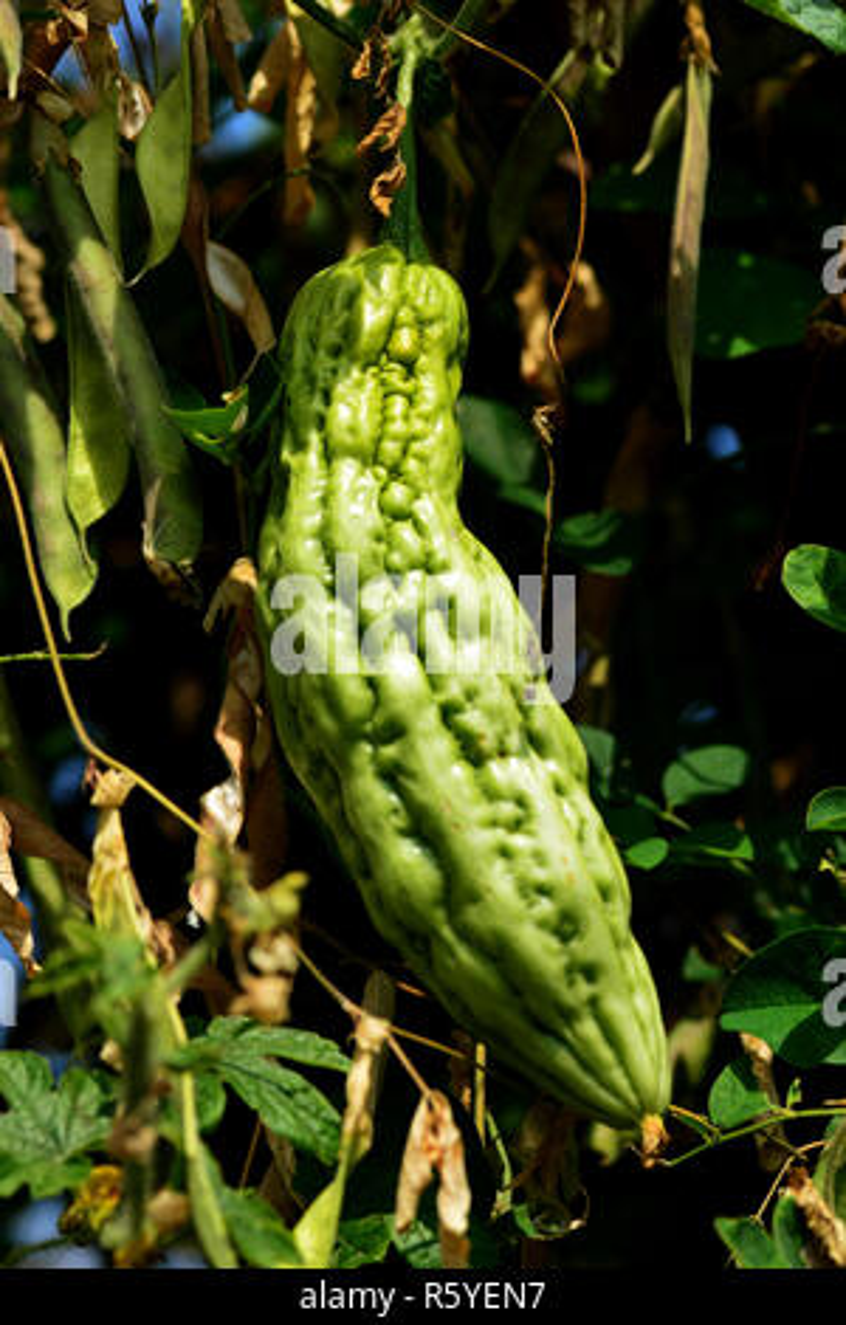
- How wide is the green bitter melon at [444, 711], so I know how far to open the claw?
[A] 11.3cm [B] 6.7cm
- [B] 6.7cm
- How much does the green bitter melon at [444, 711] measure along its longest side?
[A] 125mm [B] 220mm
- [B] 220mm
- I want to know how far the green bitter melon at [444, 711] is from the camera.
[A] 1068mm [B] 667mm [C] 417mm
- [B] 667mm
